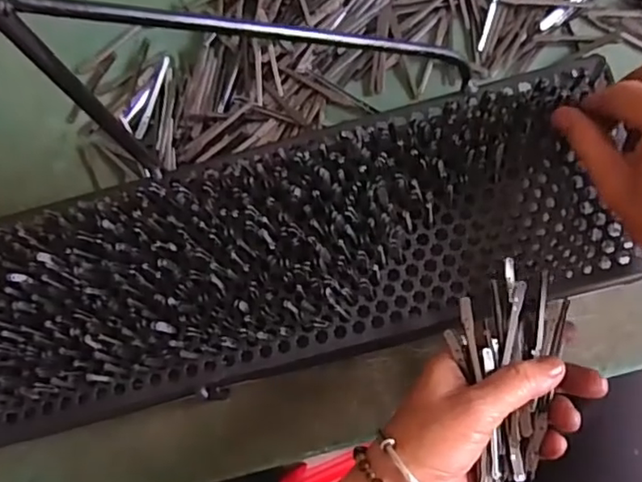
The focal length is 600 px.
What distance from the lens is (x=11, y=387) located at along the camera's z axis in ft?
1.202

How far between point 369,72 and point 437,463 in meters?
0.306

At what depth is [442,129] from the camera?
0.371 m

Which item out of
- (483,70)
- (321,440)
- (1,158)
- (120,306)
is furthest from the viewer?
(1,158)

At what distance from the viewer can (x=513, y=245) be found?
359 millimetres

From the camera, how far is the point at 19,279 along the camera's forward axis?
0.377 meters

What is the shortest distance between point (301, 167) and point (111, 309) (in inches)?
5.66

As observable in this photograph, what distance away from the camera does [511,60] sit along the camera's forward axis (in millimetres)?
456

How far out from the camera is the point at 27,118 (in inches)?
19.71

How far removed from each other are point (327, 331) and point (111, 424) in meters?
0.177

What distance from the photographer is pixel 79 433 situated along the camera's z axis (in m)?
0.420

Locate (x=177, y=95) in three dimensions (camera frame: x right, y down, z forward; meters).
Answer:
(-0.110, -0.110, 0.485)

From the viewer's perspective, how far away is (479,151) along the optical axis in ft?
1.186

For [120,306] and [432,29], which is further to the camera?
[432,29]

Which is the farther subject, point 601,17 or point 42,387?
point 601,17

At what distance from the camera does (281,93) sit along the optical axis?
0.474 m

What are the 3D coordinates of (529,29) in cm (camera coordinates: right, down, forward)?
(15.7, -15.6, 45.8)

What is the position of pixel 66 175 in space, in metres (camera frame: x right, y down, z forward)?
(-0.198, -0.049, 0.488)

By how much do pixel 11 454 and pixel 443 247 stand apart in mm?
342

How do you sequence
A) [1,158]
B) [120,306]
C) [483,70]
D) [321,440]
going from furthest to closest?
[1,158]
[483,70]
[321,440]
[120,306]

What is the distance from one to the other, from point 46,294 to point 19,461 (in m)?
0.148

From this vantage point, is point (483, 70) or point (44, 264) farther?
point (483, 70)

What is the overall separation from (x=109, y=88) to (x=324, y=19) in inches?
7.08
